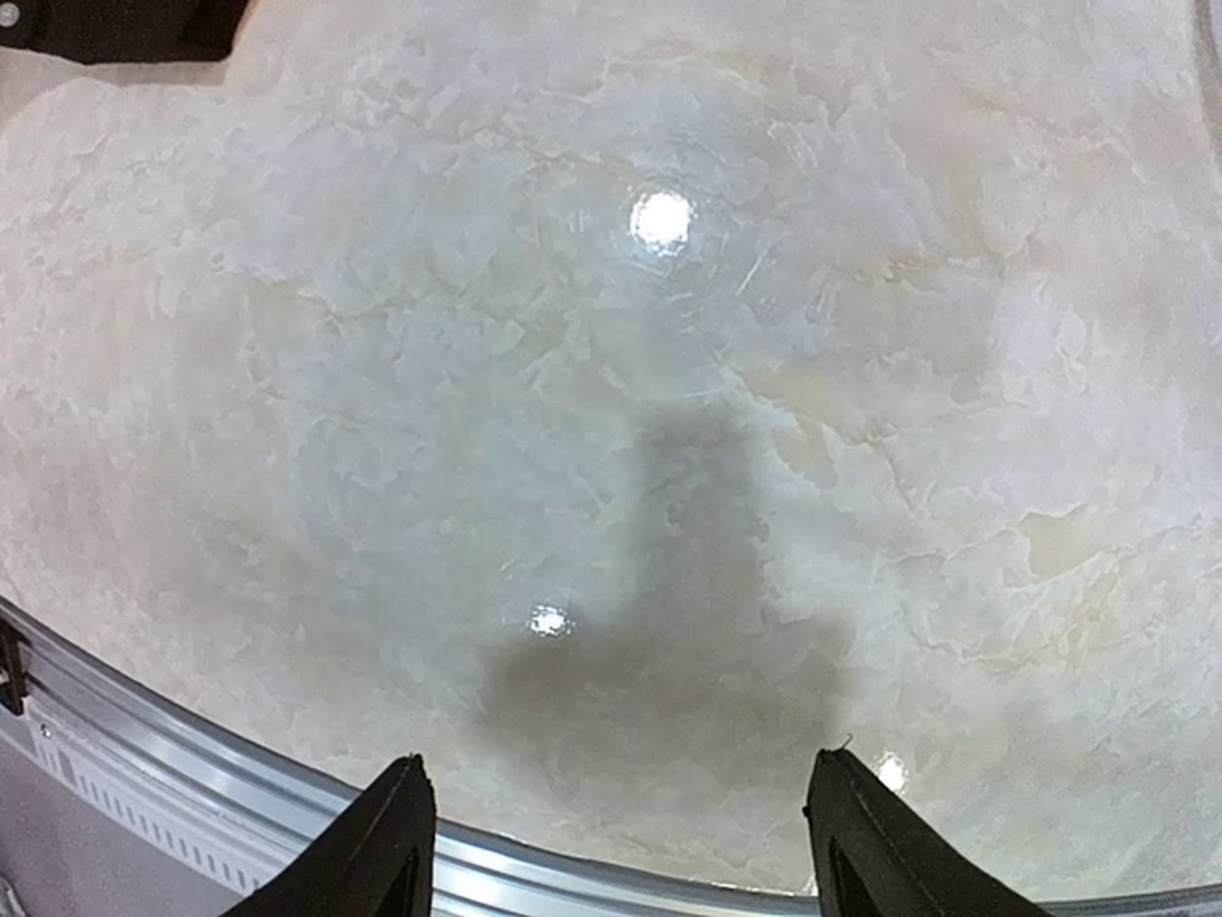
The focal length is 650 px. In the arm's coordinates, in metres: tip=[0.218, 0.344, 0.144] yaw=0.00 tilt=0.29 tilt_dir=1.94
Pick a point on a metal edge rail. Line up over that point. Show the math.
Metal edge rail: at (104, 730)
Going straight down, the gripper lands at: (659, 546)
Offset right in the picture ≈ -0.322 m
Offset up in the picture ≈ -0.130 m
Picture right, in the arm's axes = (cos(yaw), sin(yaw)) = (cos(0.00), sin(0.00)) = (1.000, 0.000)
Picture up, in the arm's axes = (-sin(yaw), cos(yaw)) = (0.000, 1.000)
Move = offset right × picture right + offset up × picture up = -0.322 × (1.000, 0.000) + (-0.130) × (0.000, 1.000) = (-0.322, -0.130) m
New position = tip + move = (0.218, 0.344) + (-0.322, -0.130) = (-0.104, 0.214) m
Distance to move = √((-0.322)² + (-0.130)²) = 0.347 m
Lined up to begin with (within 0.02 m)? 0.347 ≥ 0.02, so no
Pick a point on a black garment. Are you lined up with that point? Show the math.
Black garment: at (176, 37)
Going straight down, the gripper lands at: (659, 546)
Offset right in the picture ≈ -0.206 m
Offset up in the picture ≈ 0.223 m
Picture right, in the arm's axes = (cos(yaw), sin(yaw)) = (cos(0.00), sin(0.00)) = (1.000, 0.000)
Picture up, in the arm's axes = (-sin(yaw), cos(yaw)) = (0.000, 1.000)
Move = offset right × picture right + offset up × picture up = -0.206 × (1.000, 0.000) + 0.223 × (0.000, 1.000) = (-0.206, 0.223) m
New position = tip + move = (0.218, 0.344) + (-0.206, 0.223) = (0.012, 0.567) m
Distance to move = √((-0.206)² + 0.223²) = 0.304 m
Lined up (within 0.02 m)? 0.304 ≥ 0.02, so no
